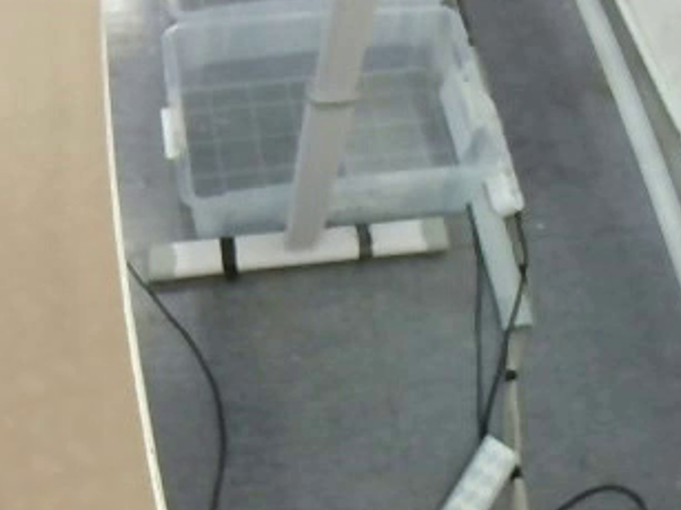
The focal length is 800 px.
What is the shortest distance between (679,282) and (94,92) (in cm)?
128.5

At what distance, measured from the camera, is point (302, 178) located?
1.16 metres

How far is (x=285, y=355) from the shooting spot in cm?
128.1

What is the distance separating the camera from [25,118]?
0.39 meters

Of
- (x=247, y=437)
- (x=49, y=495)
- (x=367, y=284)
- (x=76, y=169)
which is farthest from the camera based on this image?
(x=367, y=284)

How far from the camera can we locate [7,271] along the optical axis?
13.76 inches

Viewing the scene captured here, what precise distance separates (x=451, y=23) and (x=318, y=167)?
1.580 feet

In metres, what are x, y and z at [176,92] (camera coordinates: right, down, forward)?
(-0.274, -0.273, 1.317)

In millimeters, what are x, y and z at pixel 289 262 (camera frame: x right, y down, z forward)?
(-85, 12, 1350)

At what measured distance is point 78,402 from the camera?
0.33 meters

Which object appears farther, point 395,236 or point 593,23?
point 593,23

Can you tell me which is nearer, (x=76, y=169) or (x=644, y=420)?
(x=76, y=169)

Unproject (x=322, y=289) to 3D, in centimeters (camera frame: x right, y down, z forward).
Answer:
(-3.0, 5.6, 133.9)

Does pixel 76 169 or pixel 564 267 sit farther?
pixel 564 267

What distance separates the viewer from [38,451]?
31.6 centimetres

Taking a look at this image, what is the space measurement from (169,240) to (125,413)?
104.4 centimetres

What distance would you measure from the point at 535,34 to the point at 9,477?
1.56m

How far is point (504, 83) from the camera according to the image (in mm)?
1585

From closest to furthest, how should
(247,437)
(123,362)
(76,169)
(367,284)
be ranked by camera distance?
1. (123,362)
2. (76,169)
3. (247,437)
4. (367,284)

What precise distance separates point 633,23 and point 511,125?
1.279 ft

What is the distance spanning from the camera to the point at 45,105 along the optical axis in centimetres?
39.0

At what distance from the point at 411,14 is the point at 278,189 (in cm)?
44.3

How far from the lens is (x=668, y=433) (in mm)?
1292
